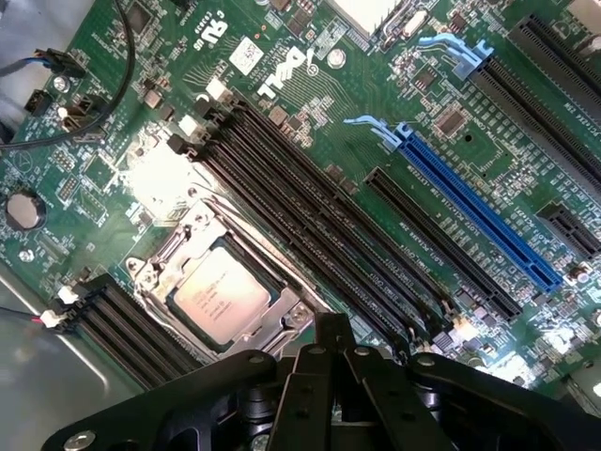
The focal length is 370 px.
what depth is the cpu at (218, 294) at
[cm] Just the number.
18.9
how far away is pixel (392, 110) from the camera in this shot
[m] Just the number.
0.163
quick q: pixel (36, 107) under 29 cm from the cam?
Yes
